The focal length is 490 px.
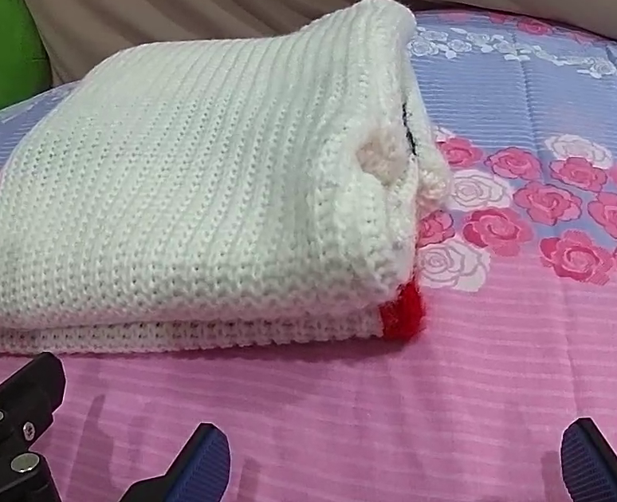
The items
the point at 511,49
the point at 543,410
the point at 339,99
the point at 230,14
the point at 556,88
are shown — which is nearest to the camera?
the point at 543,410

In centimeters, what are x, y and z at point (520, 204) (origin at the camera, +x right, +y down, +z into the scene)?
(9.9, -2.3, 21.7)

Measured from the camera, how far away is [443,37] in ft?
1.228

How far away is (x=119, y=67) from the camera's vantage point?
10.36 inches

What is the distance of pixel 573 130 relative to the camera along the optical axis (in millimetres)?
261

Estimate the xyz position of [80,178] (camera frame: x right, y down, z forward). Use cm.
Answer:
(-9.8, -3.2, 19.4)

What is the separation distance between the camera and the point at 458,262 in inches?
7.66

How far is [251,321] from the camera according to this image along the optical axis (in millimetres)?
165

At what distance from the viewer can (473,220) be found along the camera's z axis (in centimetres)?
21.4

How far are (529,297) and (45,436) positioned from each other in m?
0.197

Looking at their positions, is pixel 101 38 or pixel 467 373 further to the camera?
pixel 101 38

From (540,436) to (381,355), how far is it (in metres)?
0.061

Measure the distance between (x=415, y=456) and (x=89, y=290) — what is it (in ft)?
0.409

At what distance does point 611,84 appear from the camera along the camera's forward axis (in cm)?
29.8

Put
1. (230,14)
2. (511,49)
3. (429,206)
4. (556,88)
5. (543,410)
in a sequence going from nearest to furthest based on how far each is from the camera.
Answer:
1. (543,410)
2. (429,206)
3. (556,88)
4. (511,49)
5. (230,14)

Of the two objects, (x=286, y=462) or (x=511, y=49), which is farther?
(x=511, y=49)

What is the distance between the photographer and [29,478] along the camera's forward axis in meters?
0.085

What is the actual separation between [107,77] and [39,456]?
0.737ft

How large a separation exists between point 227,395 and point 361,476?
0.056 metres

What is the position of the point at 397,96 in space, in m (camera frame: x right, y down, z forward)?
(0.031, -0.058, 0.176)

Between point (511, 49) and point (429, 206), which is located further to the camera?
point (511, 49)

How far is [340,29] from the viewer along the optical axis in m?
0.223

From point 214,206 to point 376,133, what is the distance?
0.195ft
